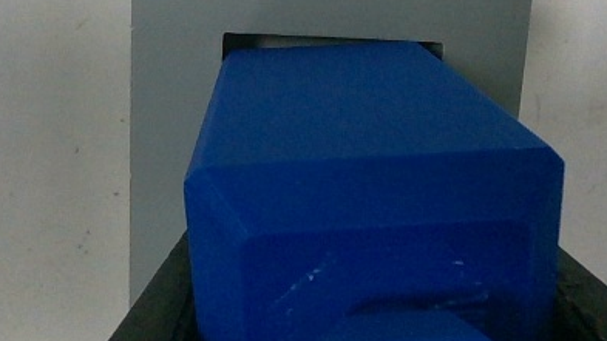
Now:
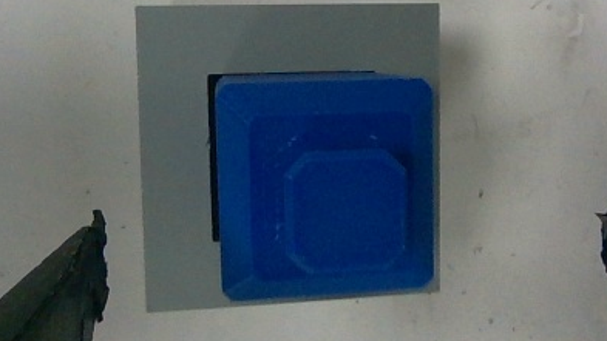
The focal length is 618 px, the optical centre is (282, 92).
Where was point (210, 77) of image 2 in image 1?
[226, 38]
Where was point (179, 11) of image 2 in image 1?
out of view
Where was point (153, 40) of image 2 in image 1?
out of view
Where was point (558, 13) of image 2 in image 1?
out of view
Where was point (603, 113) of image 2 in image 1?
out of view
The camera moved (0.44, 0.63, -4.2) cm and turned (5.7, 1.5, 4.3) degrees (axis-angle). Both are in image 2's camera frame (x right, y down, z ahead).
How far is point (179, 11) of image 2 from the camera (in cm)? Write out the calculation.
Same point in image 1: out of view, so can't triangulate
Estimated depth ~ 17.5 cm
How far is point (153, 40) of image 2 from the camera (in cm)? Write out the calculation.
Same point in image 1: out of view, so can't triangulate
Estimated depth ~ 17.6 cm
